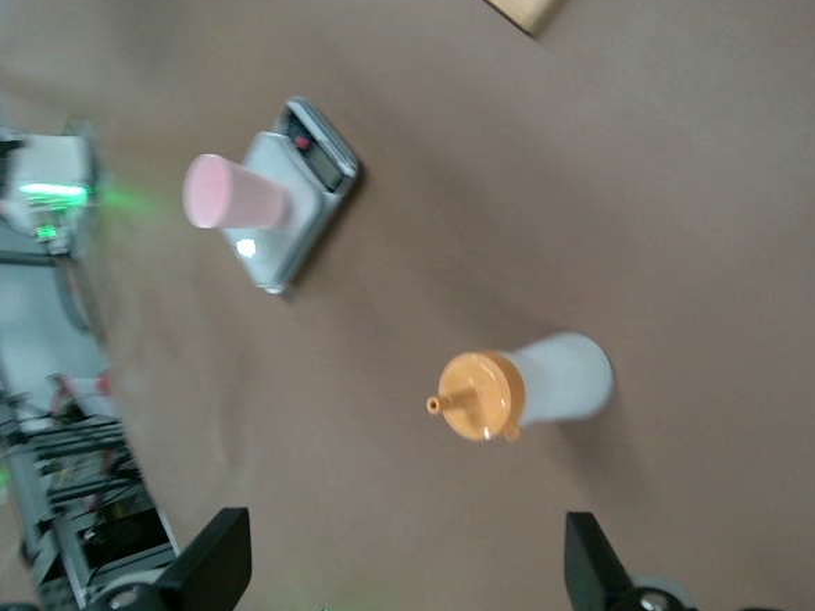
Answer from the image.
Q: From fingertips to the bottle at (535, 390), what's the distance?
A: The gap is 190mm.
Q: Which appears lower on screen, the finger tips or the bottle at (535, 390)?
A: The finger tips are lower in the frame.
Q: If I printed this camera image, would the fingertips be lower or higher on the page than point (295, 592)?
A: In the camera image, the fingertips appear higher than point (295, 592).
